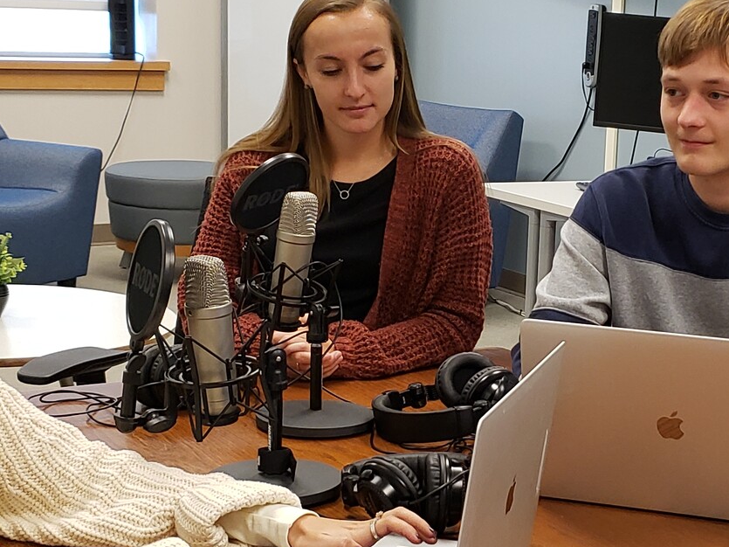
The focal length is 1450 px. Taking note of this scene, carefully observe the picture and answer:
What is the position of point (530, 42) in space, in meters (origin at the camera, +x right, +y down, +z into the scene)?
(0.67, -0.93, 5.84)

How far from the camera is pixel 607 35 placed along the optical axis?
4.68 metres

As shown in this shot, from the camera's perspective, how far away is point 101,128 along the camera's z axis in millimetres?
6811

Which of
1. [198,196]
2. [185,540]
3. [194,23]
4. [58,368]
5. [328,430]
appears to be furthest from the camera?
[194,23]

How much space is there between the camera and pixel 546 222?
183 inches

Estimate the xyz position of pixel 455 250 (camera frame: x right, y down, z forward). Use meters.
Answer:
(0.15, -0.04, 2.37)

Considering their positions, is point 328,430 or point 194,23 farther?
point 194,23

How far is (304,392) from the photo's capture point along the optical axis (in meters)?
2.05

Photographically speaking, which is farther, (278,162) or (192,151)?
(192,151)

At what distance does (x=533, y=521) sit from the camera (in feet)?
4.78

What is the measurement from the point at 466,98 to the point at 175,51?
1.44 m

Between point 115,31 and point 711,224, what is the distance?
5166 mm

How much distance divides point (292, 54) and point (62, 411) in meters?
0.73

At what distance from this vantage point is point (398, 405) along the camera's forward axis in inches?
73.4

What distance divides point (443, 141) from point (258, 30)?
13.7 ft

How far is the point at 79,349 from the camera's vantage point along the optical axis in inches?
89.4

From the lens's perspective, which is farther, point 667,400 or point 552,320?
point 552,320

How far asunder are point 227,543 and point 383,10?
1.14 meters

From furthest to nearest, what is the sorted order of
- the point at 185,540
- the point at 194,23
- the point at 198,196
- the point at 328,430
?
the point at 194,23, the point at 198,196, the point at 328,430, the point at 185,540

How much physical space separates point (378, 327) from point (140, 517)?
0.96m

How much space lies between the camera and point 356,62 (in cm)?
229

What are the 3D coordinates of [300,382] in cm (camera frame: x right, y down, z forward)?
(-9, 15, 204)

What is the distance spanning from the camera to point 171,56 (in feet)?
22.6
